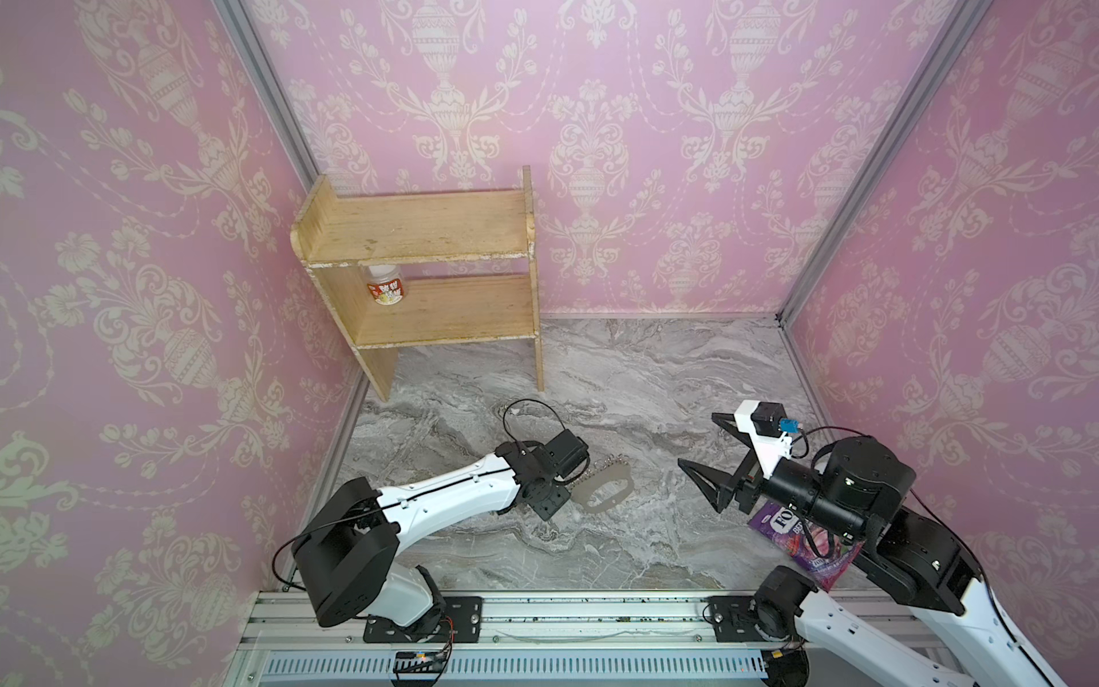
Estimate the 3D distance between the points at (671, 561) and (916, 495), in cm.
44.0
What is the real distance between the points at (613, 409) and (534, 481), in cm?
48.3
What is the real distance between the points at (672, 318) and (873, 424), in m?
0.542
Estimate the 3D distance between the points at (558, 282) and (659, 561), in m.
0.733
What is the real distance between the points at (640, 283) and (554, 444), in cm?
67.0
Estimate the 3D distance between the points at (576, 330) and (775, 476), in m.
0.760
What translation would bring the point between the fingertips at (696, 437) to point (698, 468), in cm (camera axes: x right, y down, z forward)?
-1.5, 2.8, -5.7
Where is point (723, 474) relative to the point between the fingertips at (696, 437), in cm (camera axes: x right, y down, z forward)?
0.6, 2.9, -8.4
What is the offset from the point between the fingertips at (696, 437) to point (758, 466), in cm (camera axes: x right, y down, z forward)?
4.8, 1.8, -8.5
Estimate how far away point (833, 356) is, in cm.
107.0
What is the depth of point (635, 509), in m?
0.875
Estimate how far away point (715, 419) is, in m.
0.618
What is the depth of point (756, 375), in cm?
110.1
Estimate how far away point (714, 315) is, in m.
1.278
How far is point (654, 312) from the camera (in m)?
1.268
